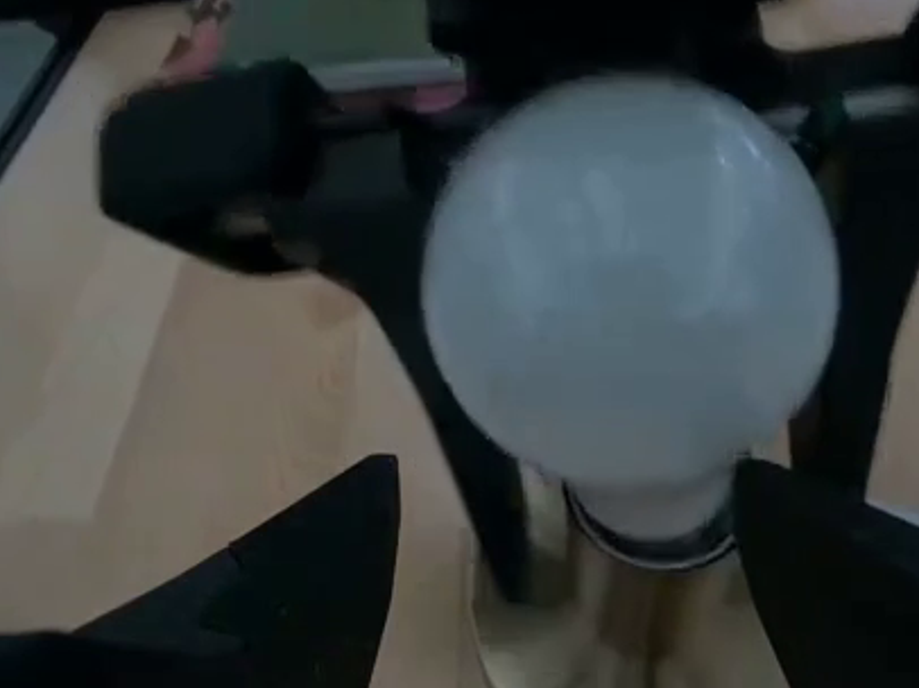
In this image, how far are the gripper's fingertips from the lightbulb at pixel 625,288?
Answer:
Distance is 30 millimeters.
